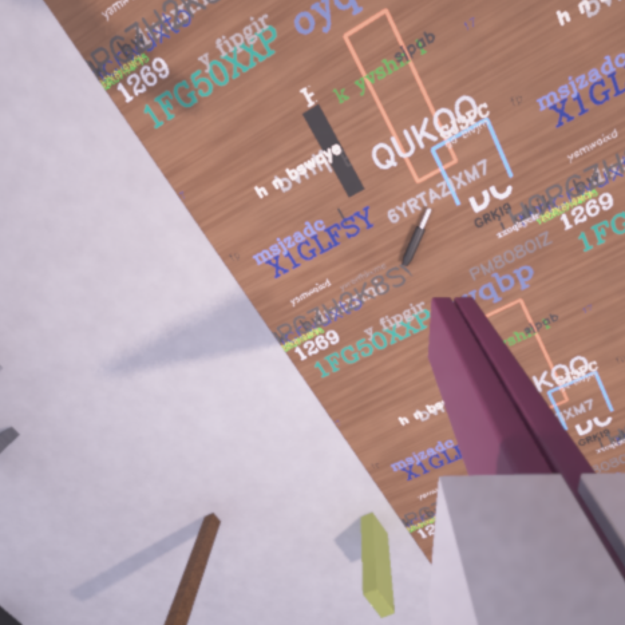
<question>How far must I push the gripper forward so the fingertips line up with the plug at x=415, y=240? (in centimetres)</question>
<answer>23.3 cm</answer>
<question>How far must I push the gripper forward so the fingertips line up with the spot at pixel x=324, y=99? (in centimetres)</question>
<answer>24.5 cm</answer>
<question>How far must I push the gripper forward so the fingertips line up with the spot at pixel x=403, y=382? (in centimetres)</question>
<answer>23.8 cm</answer>
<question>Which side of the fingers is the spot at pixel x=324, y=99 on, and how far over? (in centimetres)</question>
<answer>4.4 cm left</answer>
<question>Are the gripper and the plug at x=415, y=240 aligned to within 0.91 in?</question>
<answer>No</answer>
